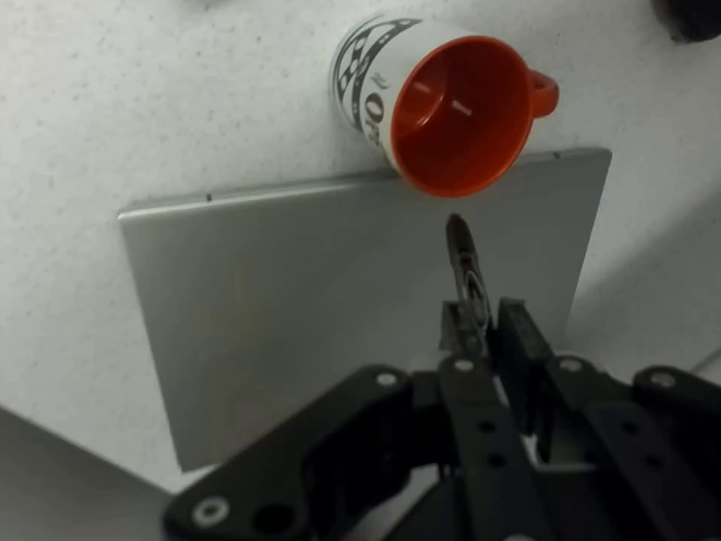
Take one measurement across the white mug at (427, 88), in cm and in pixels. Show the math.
Real size ≈ 11.8 cm
Opposite edges: (354, 29), (515, 160)
Apparent size = √((515 − 354)² + (160 − 29)²) = 208 px
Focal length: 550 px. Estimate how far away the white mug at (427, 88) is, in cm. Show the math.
Distance = focal length × real size ÷ apparent size = 550 × 11.8 ÷ 208 = 31.2 cm
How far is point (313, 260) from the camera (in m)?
0.377
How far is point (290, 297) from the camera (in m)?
0.385
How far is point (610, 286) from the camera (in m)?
0.546
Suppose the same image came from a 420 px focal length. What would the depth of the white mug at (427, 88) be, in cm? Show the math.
Distance = focal length × real size ÷ apparent size = 420 × 11.8 ÷ 208 = 23.8 cm
